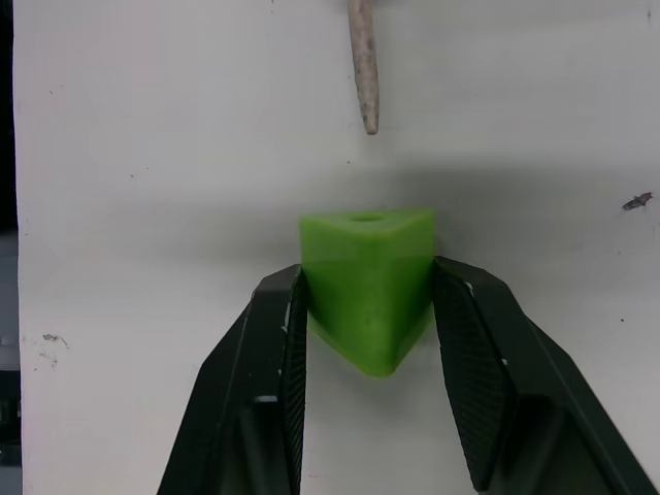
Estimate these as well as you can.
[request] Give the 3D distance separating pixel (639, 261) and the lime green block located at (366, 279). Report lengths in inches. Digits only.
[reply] 2.8
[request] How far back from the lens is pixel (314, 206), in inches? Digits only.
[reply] 4.1
